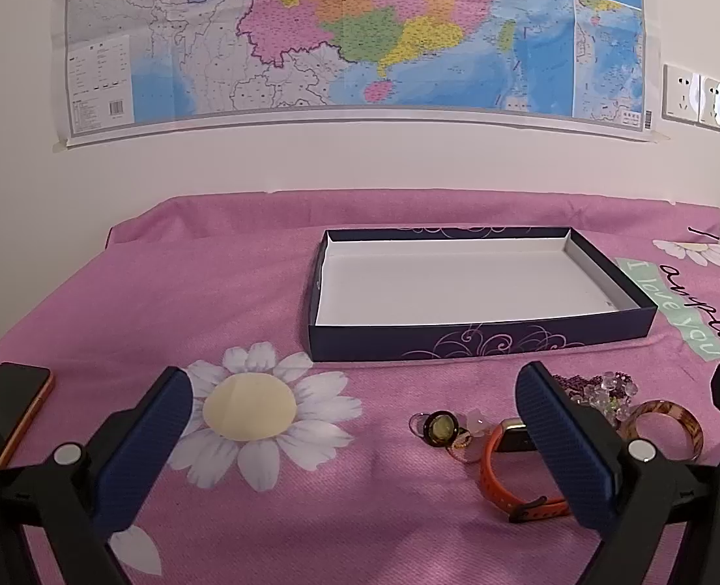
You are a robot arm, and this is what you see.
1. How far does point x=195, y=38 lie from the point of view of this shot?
0.429 m
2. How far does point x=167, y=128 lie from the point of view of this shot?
0.491 m
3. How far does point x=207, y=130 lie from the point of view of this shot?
0.495 m
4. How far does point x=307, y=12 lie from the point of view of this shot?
0.415 m
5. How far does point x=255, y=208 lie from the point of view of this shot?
0.524 m
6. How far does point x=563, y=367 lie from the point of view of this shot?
0.276 m
